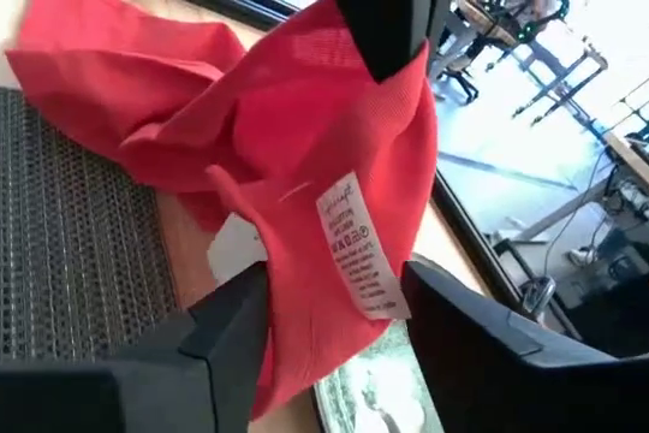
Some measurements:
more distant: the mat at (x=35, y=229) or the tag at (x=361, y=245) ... the mat
